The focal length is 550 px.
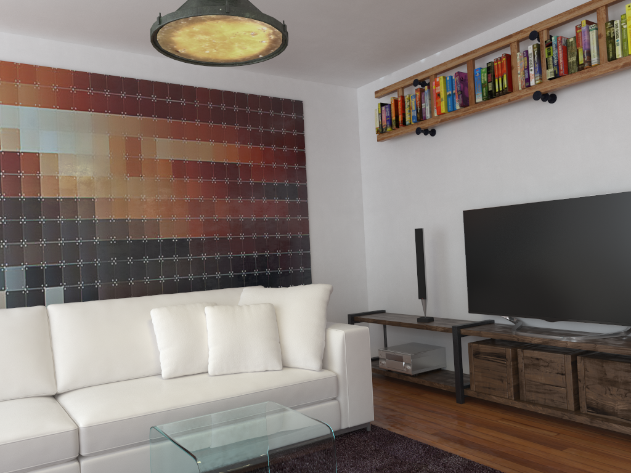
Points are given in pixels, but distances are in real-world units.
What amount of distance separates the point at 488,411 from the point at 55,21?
356 cm

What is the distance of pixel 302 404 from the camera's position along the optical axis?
2.82 m

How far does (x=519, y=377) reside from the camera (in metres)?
3.27

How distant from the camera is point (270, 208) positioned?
14.4ft

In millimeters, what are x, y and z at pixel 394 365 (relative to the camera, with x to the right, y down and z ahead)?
(592, 966, 4088)

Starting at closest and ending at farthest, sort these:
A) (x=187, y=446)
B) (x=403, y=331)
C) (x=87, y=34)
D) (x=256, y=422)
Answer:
(x=187, y=446) → (x=256, y=422) → (x=87, y=34) → (x=403, y=331)

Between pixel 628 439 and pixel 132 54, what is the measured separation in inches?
152

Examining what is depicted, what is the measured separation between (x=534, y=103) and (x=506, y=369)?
5.50ft

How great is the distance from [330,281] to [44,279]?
2.23 meters

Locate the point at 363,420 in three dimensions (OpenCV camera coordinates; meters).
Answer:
(0.26, 1.02, 3.02)

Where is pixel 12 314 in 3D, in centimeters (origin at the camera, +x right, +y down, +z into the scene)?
(-153, 39, 275)

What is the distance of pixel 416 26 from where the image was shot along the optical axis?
143 inches

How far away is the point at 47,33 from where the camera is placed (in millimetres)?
3466

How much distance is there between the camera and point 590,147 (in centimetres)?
319

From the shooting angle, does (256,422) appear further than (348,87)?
No

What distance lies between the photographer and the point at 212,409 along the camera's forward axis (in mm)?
2538

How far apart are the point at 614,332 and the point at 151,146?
318 centimetres

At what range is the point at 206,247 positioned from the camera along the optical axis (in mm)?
4079

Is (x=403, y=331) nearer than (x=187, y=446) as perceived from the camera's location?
No

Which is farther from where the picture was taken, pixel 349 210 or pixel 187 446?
pixel 349 210

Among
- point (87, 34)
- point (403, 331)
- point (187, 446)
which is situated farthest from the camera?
point (403, 331)

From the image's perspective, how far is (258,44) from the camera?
2375 millimetres

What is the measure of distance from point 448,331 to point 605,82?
1.79 meters
